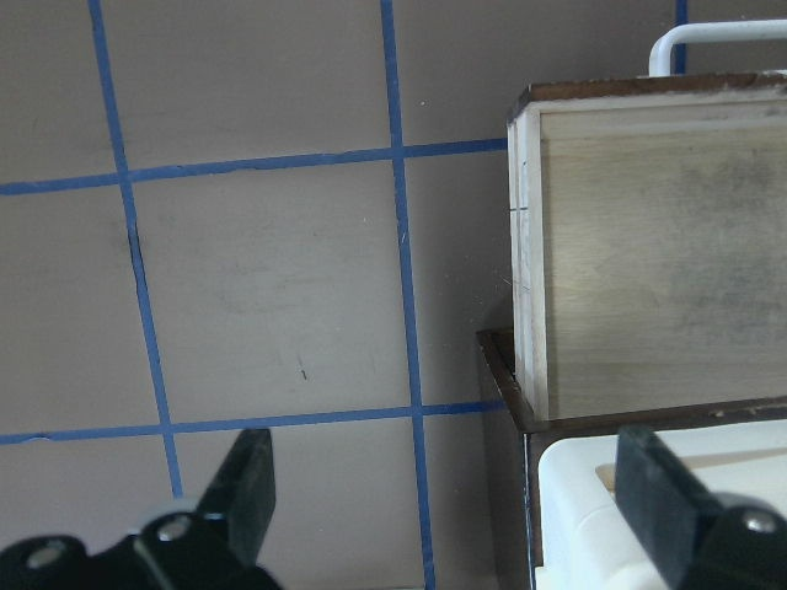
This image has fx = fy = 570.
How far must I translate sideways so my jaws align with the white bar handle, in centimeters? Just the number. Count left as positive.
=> -19
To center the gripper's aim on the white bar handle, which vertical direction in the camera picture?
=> up
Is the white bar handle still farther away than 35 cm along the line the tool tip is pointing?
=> No
